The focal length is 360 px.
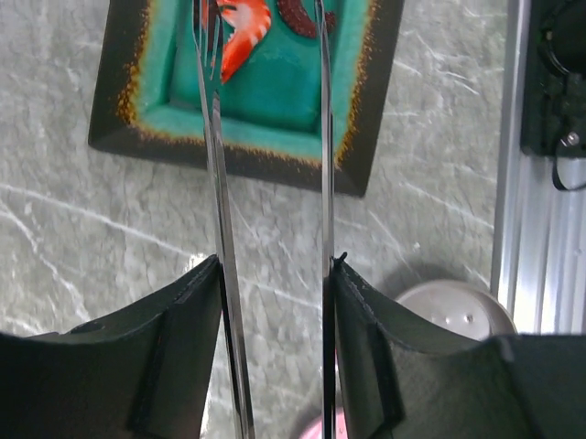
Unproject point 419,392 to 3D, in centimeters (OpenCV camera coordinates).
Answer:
(1.9, 2.5, 5.2)

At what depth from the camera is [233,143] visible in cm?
27.0

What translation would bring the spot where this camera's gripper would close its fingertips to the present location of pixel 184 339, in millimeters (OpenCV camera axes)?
(-23, 14, -55)

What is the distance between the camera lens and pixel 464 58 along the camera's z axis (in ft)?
1.007

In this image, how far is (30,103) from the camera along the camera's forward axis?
26.6cm

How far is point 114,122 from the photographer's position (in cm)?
25.4

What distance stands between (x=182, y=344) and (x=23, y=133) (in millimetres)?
264

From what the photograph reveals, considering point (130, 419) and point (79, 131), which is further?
point (79, 131)

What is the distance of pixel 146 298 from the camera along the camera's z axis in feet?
0.320

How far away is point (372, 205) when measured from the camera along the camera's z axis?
0.304 metres

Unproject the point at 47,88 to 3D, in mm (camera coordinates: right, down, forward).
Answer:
(-184, -101, 267)

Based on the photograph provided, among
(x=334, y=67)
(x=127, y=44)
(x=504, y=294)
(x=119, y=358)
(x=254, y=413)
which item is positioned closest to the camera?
(x=119, y=358)

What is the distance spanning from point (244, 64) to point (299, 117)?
5.8 cm

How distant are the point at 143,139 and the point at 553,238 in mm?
363

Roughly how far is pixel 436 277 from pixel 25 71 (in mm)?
368

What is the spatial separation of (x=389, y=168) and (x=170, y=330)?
0.842ft

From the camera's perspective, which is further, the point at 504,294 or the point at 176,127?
the point at 504,294

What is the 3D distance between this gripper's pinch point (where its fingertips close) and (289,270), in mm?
151

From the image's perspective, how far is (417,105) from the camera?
30.4cm

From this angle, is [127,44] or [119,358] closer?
[119,358]

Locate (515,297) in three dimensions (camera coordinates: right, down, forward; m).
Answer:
(0.206, 0.070, 0.326)

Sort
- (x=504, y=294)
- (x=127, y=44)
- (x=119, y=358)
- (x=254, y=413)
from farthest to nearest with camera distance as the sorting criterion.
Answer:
(x=504, y=294), (x=254, y=413), (x=127, y=44), (x=119, y=358)

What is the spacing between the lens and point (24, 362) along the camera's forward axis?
44 millimetres

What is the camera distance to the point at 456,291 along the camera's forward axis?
0.981 ft

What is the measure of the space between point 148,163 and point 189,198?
1.63 inches

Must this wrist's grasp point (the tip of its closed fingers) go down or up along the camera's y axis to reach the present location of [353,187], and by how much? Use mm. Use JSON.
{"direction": "up", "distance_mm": 44}

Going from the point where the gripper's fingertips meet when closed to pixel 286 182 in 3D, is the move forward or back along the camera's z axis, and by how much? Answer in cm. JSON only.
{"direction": "forward", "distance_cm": 12.1}
